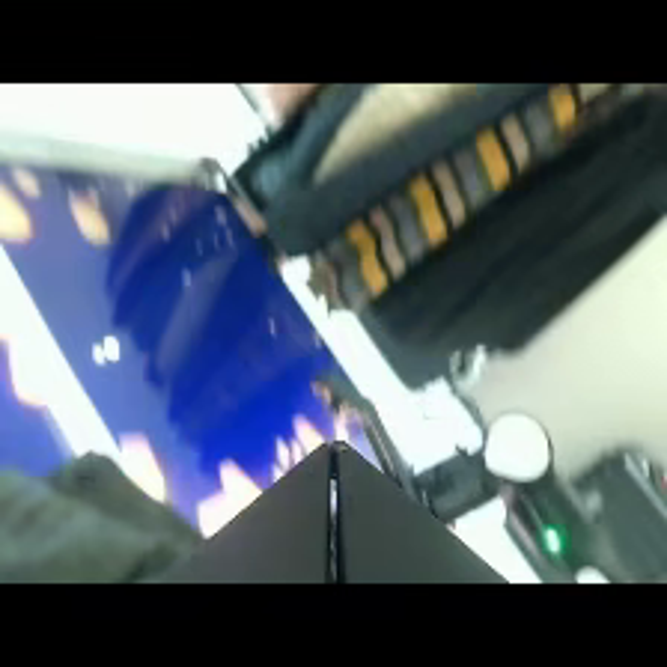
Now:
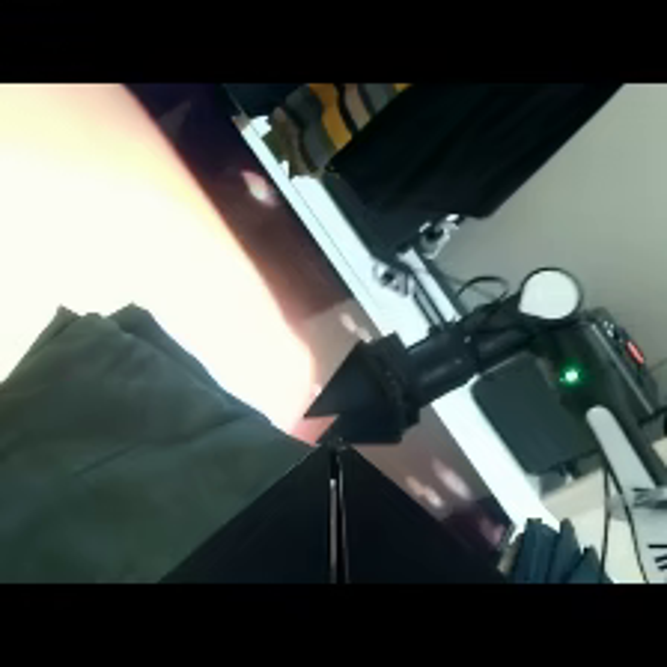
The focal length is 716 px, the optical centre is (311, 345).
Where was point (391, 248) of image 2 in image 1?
[423, 377]
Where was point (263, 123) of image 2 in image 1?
[303, 264]
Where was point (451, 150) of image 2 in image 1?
[482, 289]
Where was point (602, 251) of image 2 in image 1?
[636, 385]
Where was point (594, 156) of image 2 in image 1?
[622, 292]
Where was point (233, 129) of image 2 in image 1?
[275, 274]
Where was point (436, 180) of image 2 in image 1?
[468, 317]
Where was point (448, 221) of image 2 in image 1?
[477, 351]
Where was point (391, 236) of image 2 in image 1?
[423, 367]
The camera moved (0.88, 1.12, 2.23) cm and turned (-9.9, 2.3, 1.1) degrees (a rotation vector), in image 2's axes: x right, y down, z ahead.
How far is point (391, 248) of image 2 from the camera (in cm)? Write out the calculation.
Same point in image 1: (423, 377)
Lens distortion: small
Without the rotation = (423, 377) rotated by (9.9, -2.3, -1.1) degrees = (394, 251)
Disparity in x = 394 - 391 = 3 px, too small to triangulate
Depth by eye: about 210.2 cm
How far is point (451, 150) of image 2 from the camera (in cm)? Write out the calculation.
Same point in image 1: (482, 289)
Lens distortion: small
Without the rotation = (482, 289) rotated by (9.9, -2.3, -1.1) degrees = (454, 159)
Disparity in y = 159 - 150 = 9 px, too small to triangulate
Depth by eye: about 112.1 cm
